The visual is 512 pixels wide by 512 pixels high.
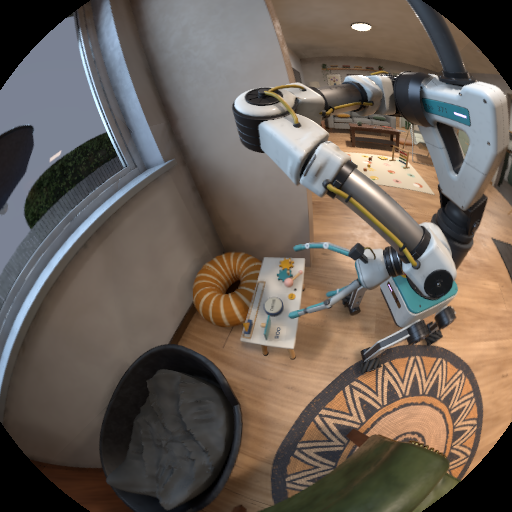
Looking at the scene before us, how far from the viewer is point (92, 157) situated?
478.9cm

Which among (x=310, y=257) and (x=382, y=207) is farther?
(x=310, y=257)

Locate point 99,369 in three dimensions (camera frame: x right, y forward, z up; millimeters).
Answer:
(-696, 490, -505)

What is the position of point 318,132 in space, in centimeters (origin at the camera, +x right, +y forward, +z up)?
(8.1, 19.1, 16.0)

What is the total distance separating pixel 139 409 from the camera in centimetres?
57.4

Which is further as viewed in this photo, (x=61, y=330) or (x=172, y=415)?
(x=172, y=415)

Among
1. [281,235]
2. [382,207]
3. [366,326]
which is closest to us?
[382,207]

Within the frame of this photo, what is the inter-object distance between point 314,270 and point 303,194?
51.9 cm

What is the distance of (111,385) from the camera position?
0.53 metres

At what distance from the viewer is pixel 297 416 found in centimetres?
57.5

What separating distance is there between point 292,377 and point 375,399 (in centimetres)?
42.1

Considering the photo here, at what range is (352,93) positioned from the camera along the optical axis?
0.721ft

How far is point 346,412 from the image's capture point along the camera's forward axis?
1.712ft

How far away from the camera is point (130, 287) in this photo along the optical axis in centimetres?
68.0

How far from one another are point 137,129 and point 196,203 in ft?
1.83

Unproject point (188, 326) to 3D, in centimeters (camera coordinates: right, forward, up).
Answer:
(-42.0, 103.2, -43.8)

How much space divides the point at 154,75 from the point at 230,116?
0.51 m

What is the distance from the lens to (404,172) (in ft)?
5.81

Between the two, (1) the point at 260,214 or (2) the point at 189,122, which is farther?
(1) the point at 260,214

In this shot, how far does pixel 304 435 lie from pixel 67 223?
1369mm

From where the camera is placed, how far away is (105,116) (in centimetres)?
49.8

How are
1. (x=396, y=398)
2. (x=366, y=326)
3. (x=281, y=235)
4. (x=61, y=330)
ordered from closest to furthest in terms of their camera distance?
(x=61, y=330) < (x=396, y=398) < (x=366, y=326) < (x=281, y=235)

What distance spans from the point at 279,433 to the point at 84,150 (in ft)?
32.40
